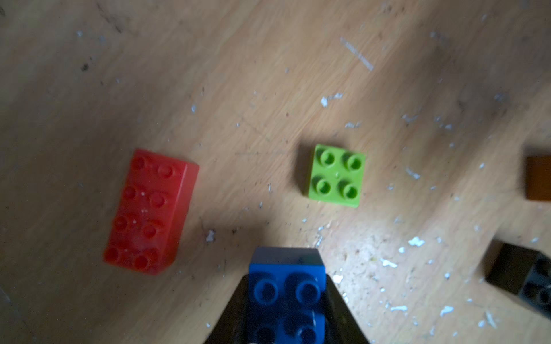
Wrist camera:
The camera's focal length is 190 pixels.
Measured across, the lime green brick near column 335, row 175 comes to 3.1 centimeters.
Comparing the blue brick near column 286, row 287 and the lime green brick near column 335, row 175, the more distant object is the lime green brick.
The red brick near column 151, row 211 lies at roughly 10.8 centimeters from the camera.
